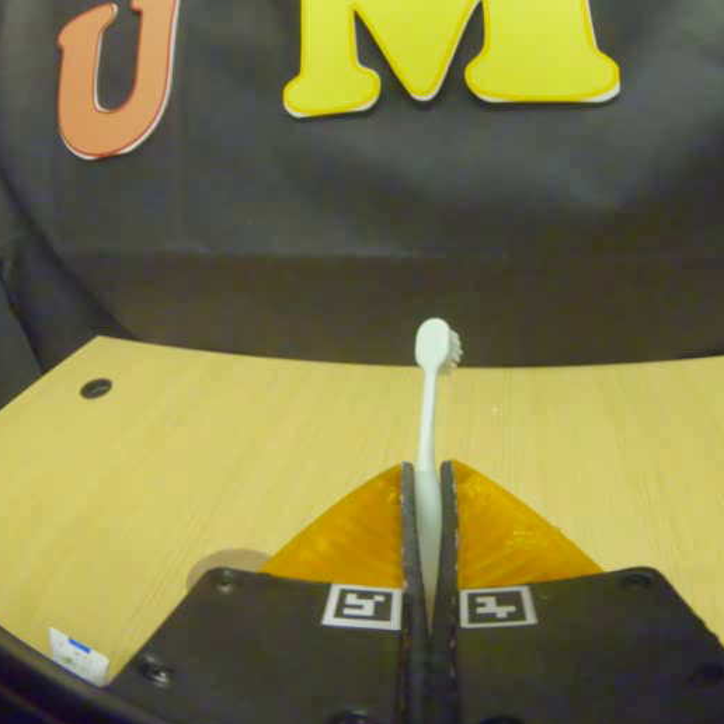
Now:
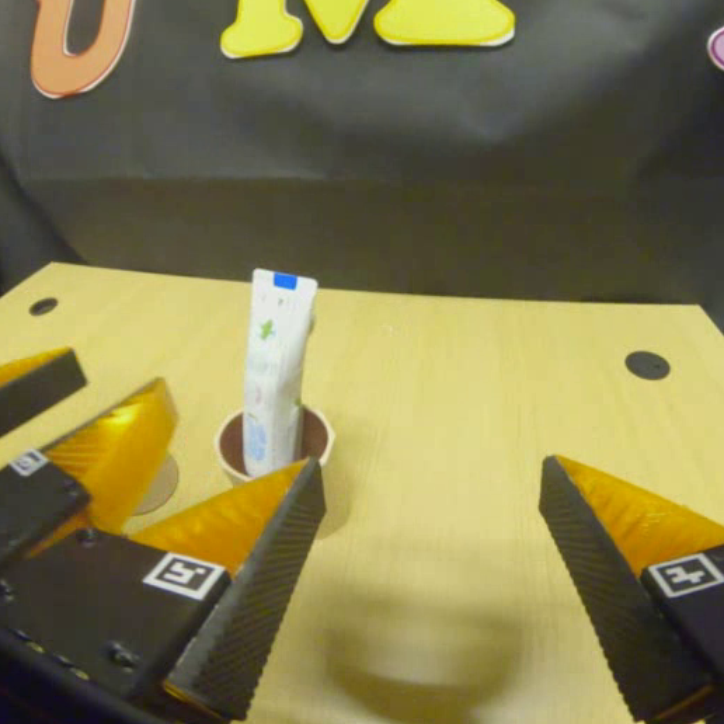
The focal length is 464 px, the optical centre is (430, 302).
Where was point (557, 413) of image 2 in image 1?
[681, 478]
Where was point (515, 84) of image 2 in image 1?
[625, 144]
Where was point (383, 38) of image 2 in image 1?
[476, 94]
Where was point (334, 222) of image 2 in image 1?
[429, 297]
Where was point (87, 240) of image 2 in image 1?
[136, 314]
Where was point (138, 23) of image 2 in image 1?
[179, 74]
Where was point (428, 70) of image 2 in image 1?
[528, 130]
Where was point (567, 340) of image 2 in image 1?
[682, 405]
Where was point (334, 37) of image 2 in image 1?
[420, 92]
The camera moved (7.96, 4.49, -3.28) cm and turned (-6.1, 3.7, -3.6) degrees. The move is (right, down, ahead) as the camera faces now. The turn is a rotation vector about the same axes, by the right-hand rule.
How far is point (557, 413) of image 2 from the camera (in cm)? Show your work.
Match in image 1: (681, 478)
Lens distortion: too large to triangulate
Depth by eye: about 38.0 cm
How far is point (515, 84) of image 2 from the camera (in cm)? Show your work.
Match in image 1: (625, 144)
Lens distortion: too large to triangulate
Depth by eye: about 40.9 cm
